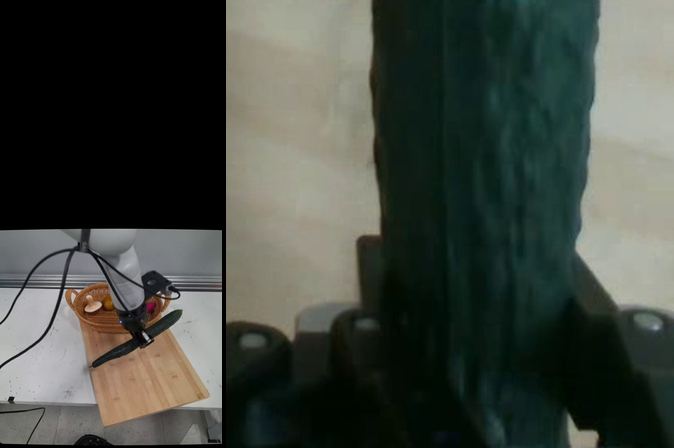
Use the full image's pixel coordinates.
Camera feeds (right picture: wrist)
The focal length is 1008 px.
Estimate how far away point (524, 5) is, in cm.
13.2
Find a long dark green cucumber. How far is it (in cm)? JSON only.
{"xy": [492, 42], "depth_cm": 13.3}
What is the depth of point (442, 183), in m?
0.141
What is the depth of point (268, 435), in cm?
13.1
